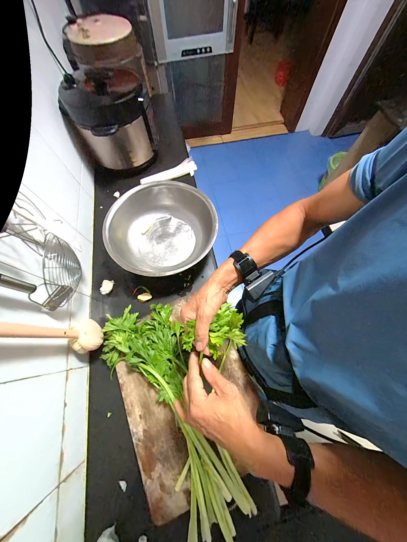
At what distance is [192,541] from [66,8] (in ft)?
6.467

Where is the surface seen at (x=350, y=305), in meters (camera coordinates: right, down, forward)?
(0.175, 0.042, 0.217)

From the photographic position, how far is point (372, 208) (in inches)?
8.01

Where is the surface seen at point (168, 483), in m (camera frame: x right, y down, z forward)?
(-0.076, 0.455, 0.397)

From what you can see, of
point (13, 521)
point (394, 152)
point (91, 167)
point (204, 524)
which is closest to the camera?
point (394, 152)

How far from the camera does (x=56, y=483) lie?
1.171ft

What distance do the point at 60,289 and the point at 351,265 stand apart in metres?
0.519

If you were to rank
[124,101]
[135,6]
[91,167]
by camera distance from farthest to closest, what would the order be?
[135,6], [91,167], [124,101]

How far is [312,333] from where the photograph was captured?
27.2cm

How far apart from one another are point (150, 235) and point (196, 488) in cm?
66.4

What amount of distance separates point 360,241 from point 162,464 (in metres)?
0.570

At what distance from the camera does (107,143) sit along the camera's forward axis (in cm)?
62.6

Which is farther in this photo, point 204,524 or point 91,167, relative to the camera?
point 91,167

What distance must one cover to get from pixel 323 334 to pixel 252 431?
0.165 m

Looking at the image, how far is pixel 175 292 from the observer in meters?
0.582

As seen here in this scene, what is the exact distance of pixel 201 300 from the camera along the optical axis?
32.8 cm

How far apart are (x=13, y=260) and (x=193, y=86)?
6.063 feet

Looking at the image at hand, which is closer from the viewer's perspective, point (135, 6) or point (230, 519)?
point (230, 519)

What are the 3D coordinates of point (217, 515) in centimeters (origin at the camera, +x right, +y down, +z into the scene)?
(2.8, 49.4, 37.4)

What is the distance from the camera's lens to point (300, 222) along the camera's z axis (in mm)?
338

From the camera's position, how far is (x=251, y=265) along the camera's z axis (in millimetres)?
347

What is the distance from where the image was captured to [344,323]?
8.93 inches

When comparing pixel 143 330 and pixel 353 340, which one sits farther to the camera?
pixel 143 330
